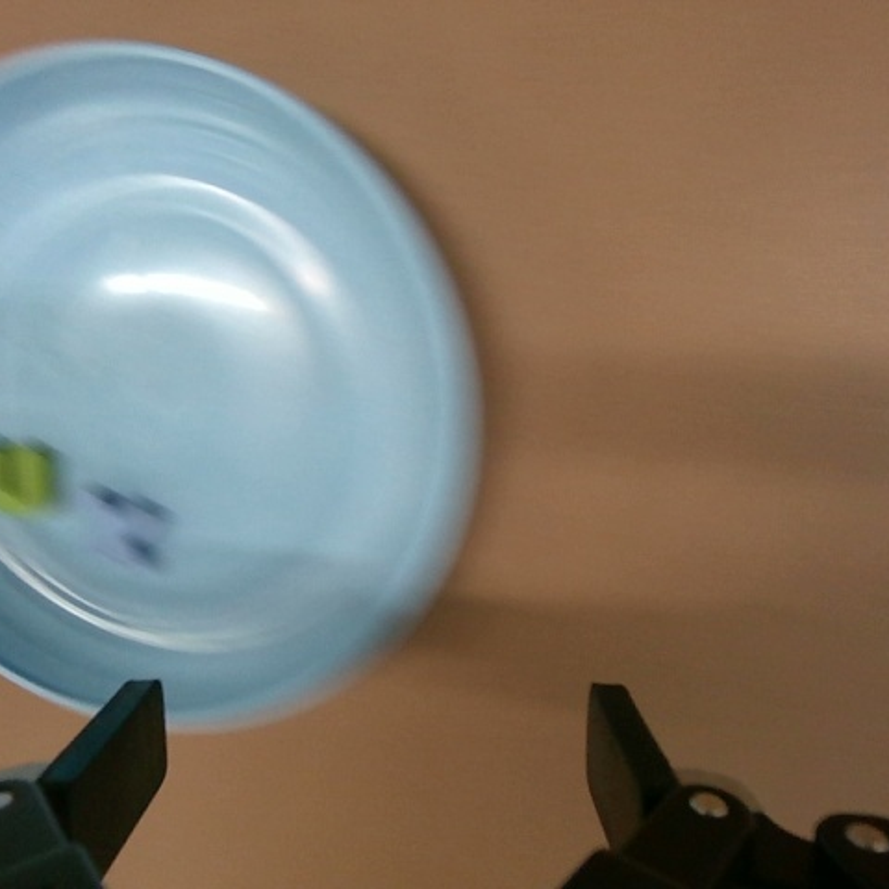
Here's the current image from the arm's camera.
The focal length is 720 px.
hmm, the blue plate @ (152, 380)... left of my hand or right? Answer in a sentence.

It's left for the blue plate @ (152, 380).

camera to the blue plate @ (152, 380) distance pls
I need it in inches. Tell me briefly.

About 9.0 inches from the camera.

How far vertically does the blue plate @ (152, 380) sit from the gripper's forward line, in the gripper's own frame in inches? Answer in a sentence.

The blue plate @ (152, 380) is 3.1 inches up.

